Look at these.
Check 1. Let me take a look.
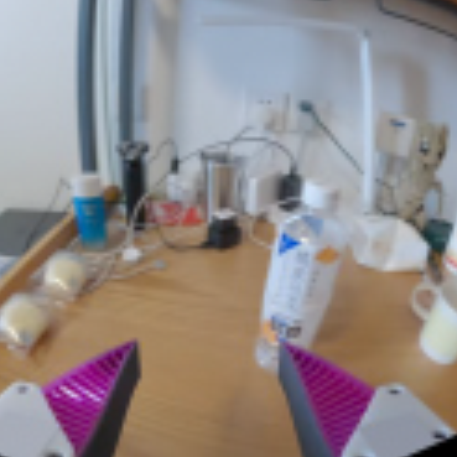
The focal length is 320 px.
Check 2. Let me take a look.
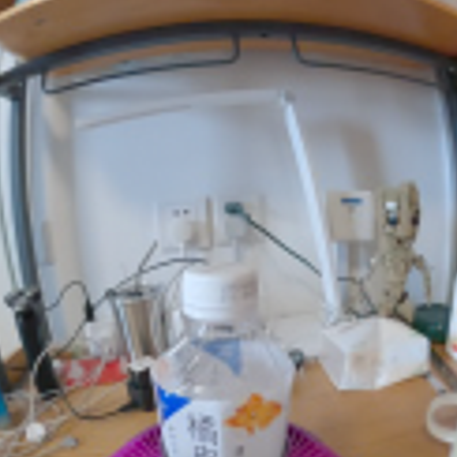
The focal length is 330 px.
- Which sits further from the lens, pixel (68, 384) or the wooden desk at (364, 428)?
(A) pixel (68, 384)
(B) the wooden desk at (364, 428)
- (A)
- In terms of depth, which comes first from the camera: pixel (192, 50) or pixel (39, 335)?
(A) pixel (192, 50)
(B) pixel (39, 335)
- (B)
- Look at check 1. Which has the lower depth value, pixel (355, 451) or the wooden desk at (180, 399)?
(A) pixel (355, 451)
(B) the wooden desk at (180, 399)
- (A)
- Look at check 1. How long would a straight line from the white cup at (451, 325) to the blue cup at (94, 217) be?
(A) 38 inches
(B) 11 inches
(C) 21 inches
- (C)
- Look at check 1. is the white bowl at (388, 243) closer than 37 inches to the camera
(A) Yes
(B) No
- (A)
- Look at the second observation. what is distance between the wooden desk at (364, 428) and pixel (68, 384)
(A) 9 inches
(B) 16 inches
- (B)
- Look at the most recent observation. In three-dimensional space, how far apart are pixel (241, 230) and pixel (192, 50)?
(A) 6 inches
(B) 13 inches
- (B)
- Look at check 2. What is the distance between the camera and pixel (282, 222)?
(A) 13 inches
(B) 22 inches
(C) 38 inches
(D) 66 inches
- (B)
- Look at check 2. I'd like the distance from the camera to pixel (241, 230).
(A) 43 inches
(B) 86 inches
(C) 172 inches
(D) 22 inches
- (D)
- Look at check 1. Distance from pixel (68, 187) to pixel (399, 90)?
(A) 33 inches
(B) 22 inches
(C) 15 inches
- (A)
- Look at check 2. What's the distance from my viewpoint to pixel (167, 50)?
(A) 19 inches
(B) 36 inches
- (A)
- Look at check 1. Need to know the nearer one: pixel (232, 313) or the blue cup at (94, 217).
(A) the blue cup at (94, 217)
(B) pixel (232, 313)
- (B)
